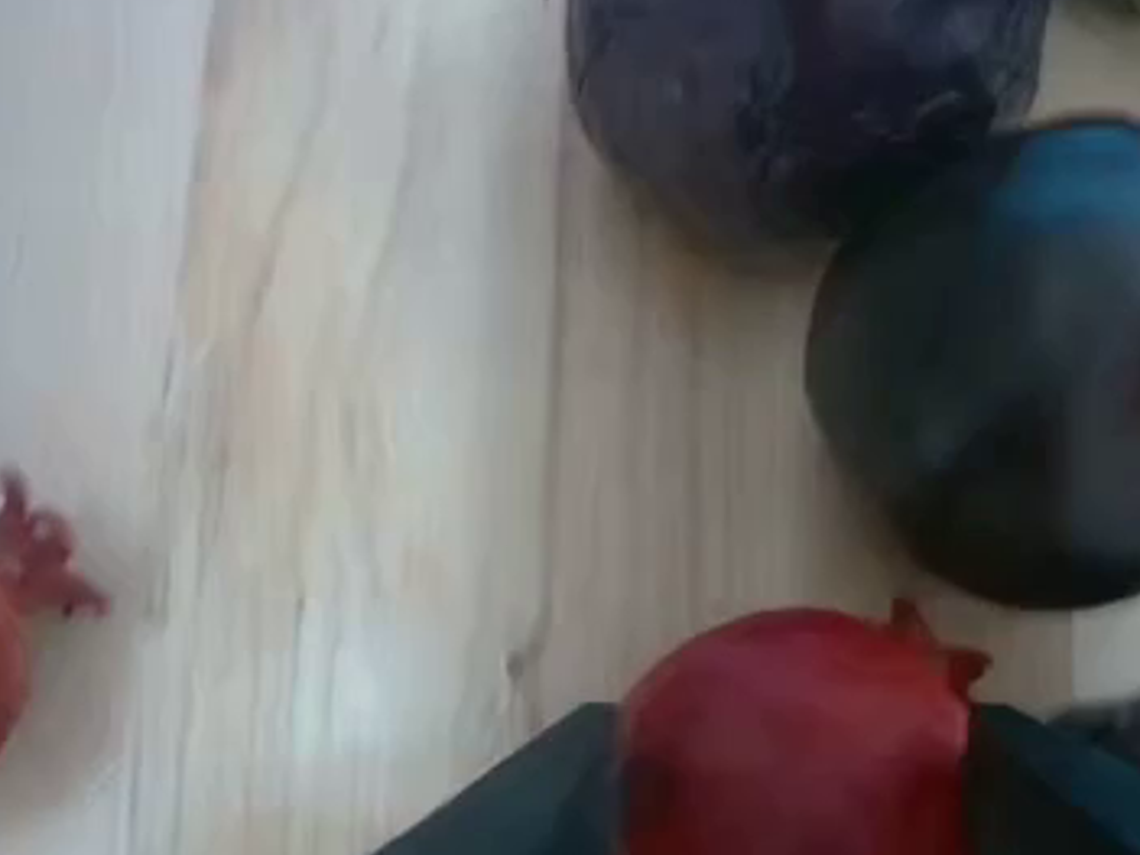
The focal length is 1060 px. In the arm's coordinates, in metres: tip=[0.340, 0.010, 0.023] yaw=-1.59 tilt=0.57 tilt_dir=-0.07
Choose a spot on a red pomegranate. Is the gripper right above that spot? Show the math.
Red pomegranate: at (784, 807)
Spot straight below the gripper: (812, 752)
Offset right in the image: about -0.003 m
Offset up in the image: about -0.005 m
Image right, in the arm's axes = (cos(yaw), sin(yaw)) = (cos(-1.59), sin(-1.59)) = (-0.019, -1.000)
Image up, in the arm's axes = (-sin(yaw), cos(yaw)) = (1.000, -0.019)
Move = offset right * image right + offset up * image up = -0.003 * (-0.019, -1.000) + (-0.005) * (1.000, -0.019) = (-0.005, 0.003) m
New position = tip + move = (0.340, 0.010) + (-0.005, 0.003) = (0.335, 0.013) m
Length of the move = sqrt((-0.005)^2 + 0.003^2) = 0.006 m
Lined up (within 0.02 m)? 0.006 < 0.02, so yes
